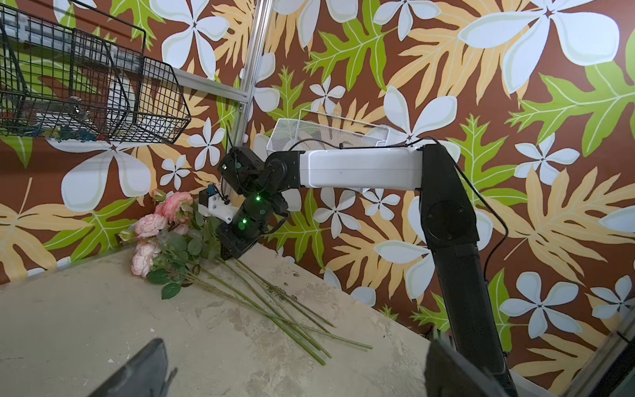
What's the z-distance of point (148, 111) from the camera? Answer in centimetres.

56.6cm.

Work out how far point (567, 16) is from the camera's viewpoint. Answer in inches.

21.7in.

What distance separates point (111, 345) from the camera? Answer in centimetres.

38.3cm.

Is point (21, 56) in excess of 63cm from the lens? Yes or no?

No.

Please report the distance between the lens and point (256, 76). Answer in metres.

0.824m.

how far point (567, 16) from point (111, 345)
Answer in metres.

0.967m.

